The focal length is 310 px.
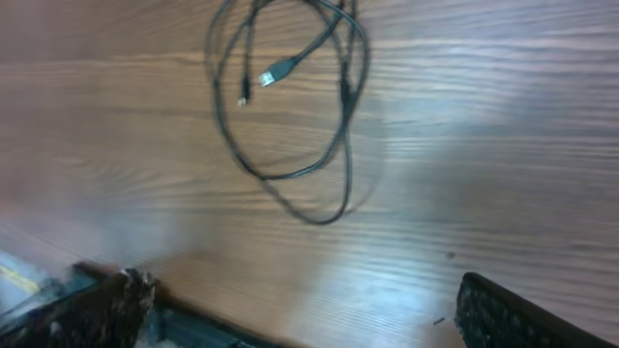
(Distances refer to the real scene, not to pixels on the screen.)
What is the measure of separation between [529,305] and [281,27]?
1.100 feet

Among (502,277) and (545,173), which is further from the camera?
(502,277)

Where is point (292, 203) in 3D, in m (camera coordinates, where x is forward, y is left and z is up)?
(0.367, 0.016, -0.036)

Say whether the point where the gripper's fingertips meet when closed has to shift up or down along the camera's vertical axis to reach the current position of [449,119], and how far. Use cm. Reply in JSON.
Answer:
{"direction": "up", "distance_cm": 8.3}

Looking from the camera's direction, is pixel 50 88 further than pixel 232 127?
Yes

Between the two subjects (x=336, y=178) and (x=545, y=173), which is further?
(x=336, y=178)

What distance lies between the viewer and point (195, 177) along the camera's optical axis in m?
0.426

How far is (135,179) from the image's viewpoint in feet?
1.574

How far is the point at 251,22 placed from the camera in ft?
1.154

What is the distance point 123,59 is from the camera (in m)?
0.450

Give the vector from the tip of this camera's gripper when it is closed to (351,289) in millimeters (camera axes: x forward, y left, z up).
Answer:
(257, -51, -97)

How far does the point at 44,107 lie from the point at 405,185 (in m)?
0.630

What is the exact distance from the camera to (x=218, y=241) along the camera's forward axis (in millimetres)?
427

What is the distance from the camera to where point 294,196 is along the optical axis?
1.195 ft

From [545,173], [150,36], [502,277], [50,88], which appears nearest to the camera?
[545,173]

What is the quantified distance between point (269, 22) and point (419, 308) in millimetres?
344

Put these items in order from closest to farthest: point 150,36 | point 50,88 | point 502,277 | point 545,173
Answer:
1. point 545,173
2. point 502,277
3. point 150,36
4. point 50,88

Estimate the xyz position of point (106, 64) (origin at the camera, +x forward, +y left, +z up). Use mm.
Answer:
(467, 300, 162)

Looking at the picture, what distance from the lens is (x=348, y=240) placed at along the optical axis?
34.4cm

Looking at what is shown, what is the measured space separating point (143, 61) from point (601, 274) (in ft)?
1.816

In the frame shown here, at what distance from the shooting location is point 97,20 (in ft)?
1.513

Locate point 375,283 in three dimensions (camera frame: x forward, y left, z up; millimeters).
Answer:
(339, -75, -121)

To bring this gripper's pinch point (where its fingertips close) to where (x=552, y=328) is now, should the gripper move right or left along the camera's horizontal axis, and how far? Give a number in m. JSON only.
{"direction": "right", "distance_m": 0.049}

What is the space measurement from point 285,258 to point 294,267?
15mm

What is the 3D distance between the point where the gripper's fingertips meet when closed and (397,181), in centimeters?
23.6

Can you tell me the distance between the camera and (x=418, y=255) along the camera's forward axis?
314 millimetres

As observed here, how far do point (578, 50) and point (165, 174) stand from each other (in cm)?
47.1
